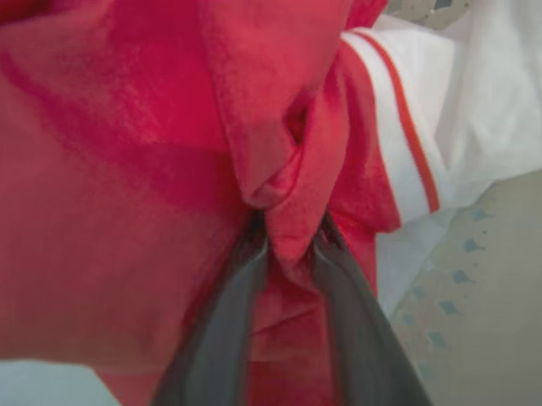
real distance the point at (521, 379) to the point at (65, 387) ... 18 centimeters
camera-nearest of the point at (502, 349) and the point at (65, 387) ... the point at (502, 349)
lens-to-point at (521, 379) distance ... 7 centimeters
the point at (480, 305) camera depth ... 9 centimeters
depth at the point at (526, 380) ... 7 centimeters
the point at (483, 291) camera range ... 9 centimeters
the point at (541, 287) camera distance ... 8 centimeters
